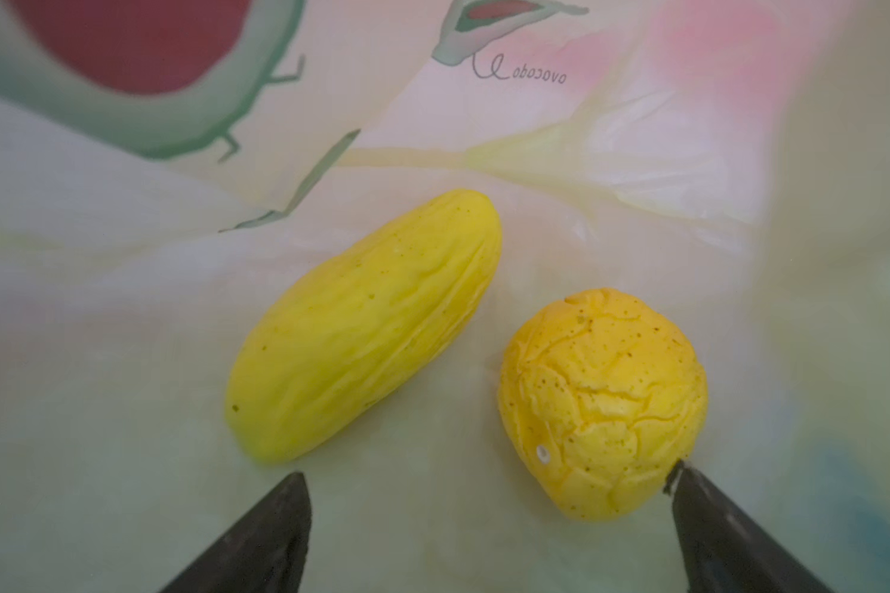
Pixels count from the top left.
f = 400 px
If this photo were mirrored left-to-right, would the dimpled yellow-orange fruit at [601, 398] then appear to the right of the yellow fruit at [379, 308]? No.
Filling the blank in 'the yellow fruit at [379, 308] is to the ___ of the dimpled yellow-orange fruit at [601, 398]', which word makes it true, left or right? Left.
